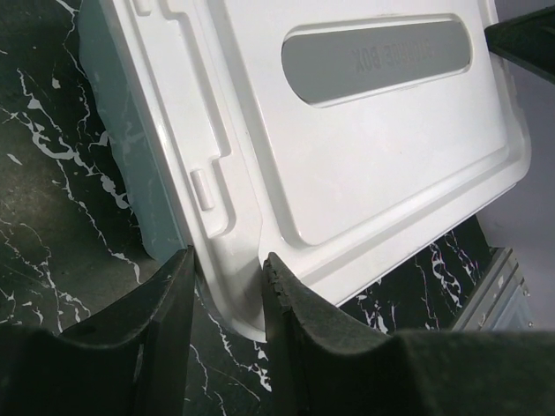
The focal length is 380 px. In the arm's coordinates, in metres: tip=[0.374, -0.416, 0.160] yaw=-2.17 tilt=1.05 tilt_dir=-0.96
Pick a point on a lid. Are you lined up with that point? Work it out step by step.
Lid: at (333, 121)
Where the gripper would land, going straight down: (226, 260)
Offset right in the image ≈ 0.053 m
Offset up in the image ≈ 0.063 m
Image right, in the arm's axes = (cos(yaw), sin(yaw)) = (cos(-2.17), sin(-2.17)) = (-0.564, -0.826)
Image up, in the arm's axes = (-sin(yaw), cos(yaw)) = (0.826, -0.564)
Move = offset right × image right + offset up × image up = 0.053 × (-0.564, -0.826) + 0.063 × (0.826, -0.564) = (0.022, -0.079) m
Target = tip + move = (0.374, -0.416) + (0.022, -0.079) = (0.396, -0.495) m
Distance to move = √(0.022² + (-0.079)²) = 0.082 m
Lined up (within 0.02 m)? 0.082 ≥ 0.02, so no
